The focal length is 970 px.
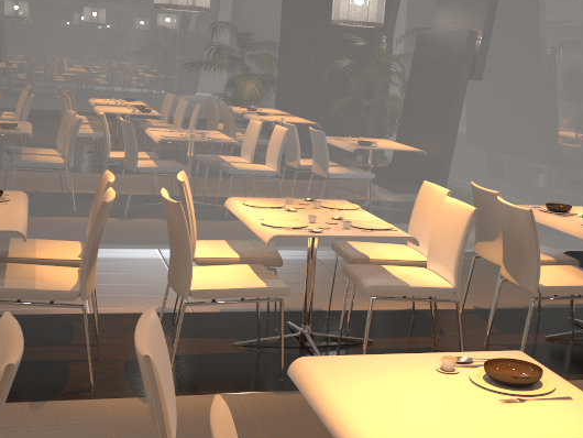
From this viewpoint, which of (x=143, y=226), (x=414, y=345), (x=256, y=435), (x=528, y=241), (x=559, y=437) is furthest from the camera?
(x=143, y=226)

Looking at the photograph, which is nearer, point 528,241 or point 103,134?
point 528,241

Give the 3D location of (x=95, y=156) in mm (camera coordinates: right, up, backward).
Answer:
(-1439, 465, -7286)

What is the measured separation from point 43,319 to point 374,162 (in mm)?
3129

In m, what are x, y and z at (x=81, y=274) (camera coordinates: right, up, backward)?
(-0.94, -0.24, -4.55)

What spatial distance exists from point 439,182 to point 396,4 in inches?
59.3

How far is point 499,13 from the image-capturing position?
787 centimetres

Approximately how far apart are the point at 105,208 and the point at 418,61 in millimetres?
3940

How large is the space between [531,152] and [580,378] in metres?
3.34

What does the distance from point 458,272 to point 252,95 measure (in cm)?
296

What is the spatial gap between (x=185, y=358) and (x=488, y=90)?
3.97 metres

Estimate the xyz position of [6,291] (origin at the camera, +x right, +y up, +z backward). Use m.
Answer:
(-1.26, -0.31, -4.51)

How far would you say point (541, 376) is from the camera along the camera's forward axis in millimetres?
2737

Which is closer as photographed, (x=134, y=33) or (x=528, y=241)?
(x=528, y=241)

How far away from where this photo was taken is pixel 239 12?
289 inches

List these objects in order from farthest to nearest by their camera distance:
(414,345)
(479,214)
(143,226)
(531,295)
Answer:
(143,226), (531,295), (479,214), (414,345)

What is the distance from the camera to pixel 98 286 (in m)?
6.52

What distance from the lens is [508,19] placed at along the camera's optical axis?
7900 mm

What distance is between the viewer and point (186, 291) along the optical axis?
470 cm

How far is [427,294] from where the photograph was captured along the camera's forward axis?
198 inches

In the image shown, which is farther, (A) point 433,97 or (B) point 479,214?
(A) point 433,97

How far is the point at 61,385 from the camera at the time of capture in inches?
184

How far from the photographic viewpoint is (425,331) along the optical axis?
5.90 metres
